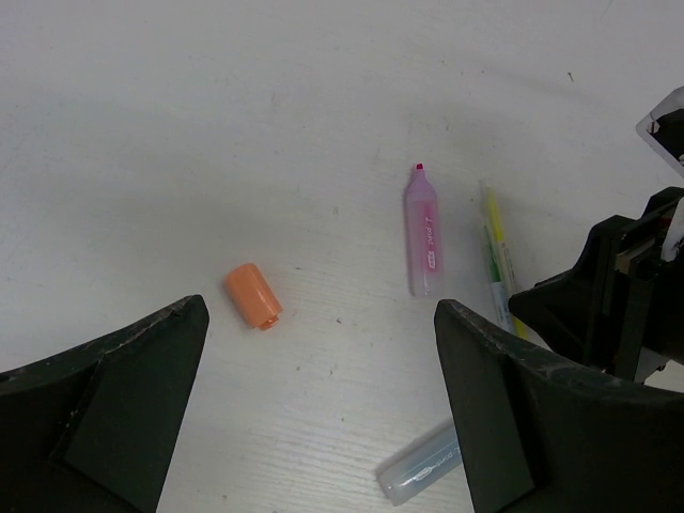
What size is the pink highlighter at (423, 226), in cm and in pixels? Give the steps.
Physical size: about 10.2 cm
Edges: (419, 164), (428, 295)
Apparent size = sqrt((428 - 419)^2 + (295 - 164)^2) = 131 px
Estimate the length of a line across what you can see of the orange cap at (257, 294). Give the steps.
Physical size: about 2.4 cm
Edges: (237, 307), (269, 288)
Apparent size = sqrt((269 - 237)^2 + (307 - 288)^2) = 37 px
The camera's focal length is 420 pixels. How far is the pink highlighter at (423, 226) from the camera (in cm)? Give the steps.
Depth = focal length * physical size / apparent size = 420 * 10.2 / 131 = 32.7 cm
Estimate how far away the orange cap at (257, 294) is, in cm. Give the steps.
Depth = focal length * physical size / apparent size = 420 * 2.4 / 37 = 27.2 cm
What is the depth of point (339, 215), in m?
0.313
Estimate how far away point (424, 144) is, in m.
0.337
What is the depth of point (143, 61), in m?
0.303
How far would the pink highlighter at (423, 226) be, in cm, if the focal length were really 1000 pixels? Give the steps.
Depth = focal length * physical size / apparent size = 1000 * 10.2 / 131 = 77.9 cm
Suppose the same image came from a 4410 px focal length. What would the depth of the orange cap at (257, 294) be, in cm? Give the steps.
Depth = focal length * physical size / apparent size = 4410 * 2.4 / 37 = 286.1 cm
